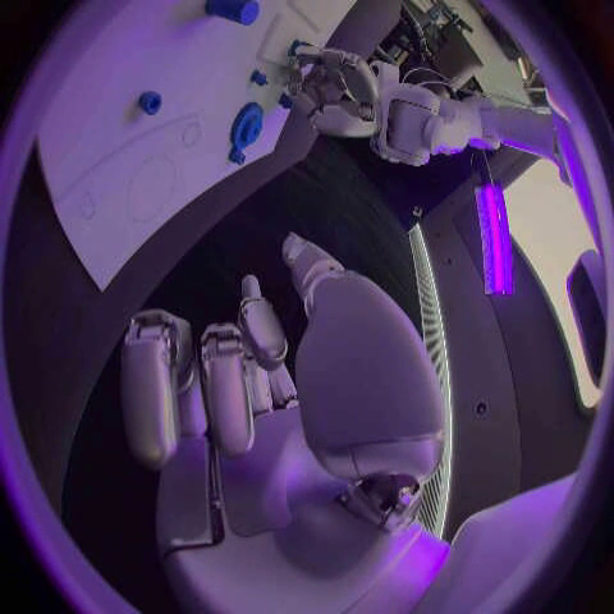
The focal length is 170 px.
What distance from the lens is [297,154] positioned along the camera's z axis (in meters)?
0.538

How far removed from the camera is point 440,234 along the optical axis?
74.03 inches

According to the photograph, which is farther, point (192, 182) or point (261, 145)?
point (261, 145)

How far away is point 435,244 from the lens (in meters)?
1.896

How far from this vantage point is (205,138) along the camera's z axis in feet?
0.485

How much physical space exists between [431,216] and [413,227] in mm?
375

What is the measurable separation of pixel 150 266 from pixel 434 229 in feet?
9.868

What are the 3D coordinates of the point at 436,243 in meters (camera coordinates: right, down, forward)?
(1.864, -0.701, 1.891)

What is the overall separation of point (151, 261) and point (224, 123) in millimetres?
185

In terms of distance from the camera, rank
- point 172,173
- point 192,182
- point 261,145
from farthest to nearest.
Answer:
point 261,145
point 192,182
point 172,173

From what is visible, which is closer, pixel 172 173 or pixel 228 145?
pixel 172 173

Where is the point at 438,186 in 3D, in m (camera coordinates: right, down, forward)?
(2.169, -1.541, 1.975)

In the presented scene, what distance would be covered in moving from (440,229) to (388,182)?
978mm

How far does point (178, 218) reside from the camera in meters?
0.206

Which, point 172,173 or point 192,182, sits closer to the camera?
point 172,173

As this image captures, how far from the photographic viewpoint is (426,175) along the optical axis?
1.962 meters

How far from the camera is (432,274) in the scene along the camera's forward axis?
1766mm

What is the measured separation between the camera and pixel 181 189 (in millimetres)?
168

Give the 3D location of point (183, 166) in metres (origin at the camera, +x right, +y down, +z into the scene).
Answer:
(-0.137, -0.130, 0.147)

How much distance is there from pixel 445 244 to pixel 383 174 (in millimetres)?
1240

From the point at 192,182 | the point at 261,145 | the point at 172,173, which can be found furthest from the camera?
the point at 261,145

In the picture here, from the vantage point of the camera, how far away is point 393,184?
222.2 centimetres

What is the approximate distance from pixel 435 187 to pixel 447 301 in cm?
168.3
